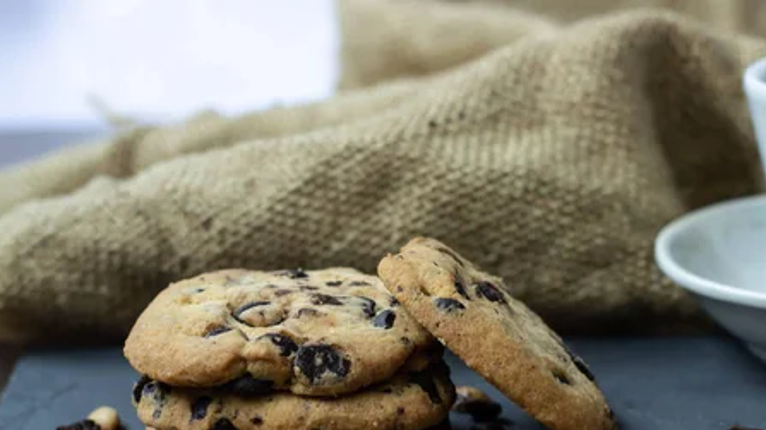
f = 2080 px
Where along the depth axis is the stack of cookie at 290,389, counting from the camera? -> Approx. 0.437 m.
